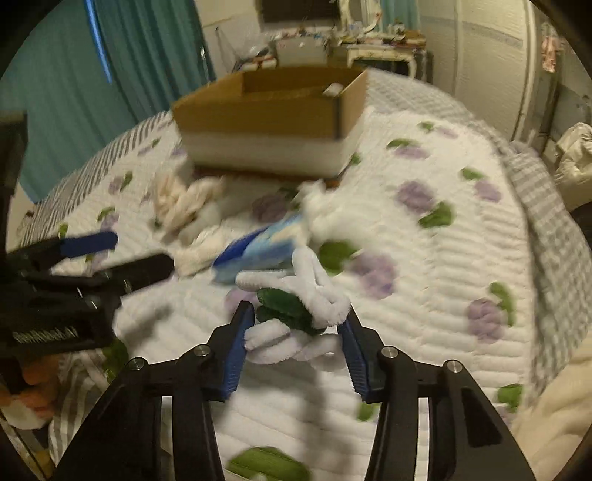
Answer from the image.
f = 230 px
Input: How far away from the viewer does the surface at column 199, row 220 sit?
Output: 0.217 m
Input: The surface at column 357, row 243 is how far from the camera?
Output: 0.191 m
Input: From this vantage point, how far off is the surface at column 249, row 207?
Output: 0.249 m
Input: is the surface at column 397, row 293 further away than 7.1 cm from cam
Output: yes
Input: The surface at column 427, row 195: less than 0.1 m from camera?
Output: no
